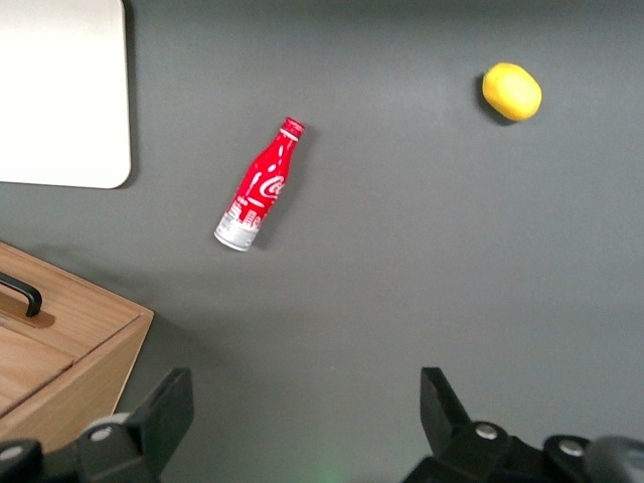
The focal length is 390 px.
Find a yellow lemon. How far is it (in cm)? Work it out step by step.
Location: (511, 92)
Edges: (489, 69), (534, 114)
Apparent size = √((534 - 489)² + (114 - 69)²) = 64 px
Real size ≈ 8.1 cm
Distance = focal length · real size / apparent size = 390 · 8.1 / 64 = 49.4 cm
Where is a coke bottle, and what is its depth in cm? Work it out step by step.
Location: (259, 186)
Edges: (228, 246), (296, 120)
Apparent size = √((296 - 228)² + (246 - 120)²) = 143 px
Real size ≈ 19.2 cm
Distance = focal length · real size / apparent size = 390 · 19.2 / 143 = 52.4 cm
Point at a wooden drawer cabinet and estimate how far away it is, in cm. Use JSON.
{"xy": [61, 348], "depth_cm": 42.9}
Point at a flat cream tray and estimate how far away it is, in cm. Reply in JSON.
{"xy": [61, 96], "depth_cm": 52.8}
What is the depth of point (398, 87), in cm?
52.4
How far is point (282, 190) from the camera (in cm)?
55.6
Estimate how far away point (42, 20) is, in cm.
50.9
